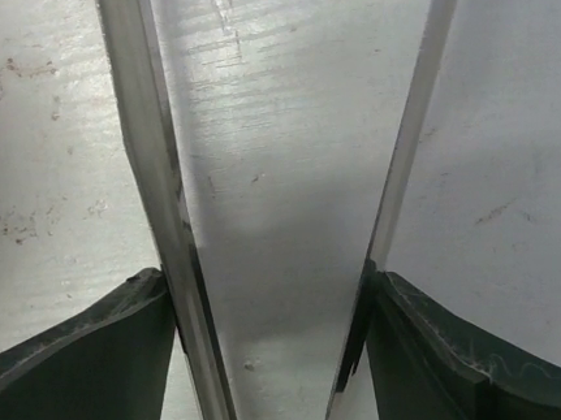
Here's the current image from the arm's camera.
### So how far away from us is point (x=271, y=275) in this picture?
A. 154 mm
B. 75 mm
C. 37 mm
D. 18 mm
A

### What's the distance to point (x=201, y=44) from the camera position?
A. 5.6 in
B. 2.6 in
A

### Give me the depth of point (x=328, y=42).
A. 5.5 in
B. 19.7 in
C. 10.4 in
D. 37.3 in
A

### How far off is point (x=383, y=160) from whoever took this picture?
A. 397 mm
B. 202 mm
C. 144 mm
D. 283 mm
C

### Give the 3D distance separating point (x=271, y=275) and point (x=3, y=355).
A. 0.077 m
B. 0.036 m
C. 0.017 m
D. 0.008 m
A

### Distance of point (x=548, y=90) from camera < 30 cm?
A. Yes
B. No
A

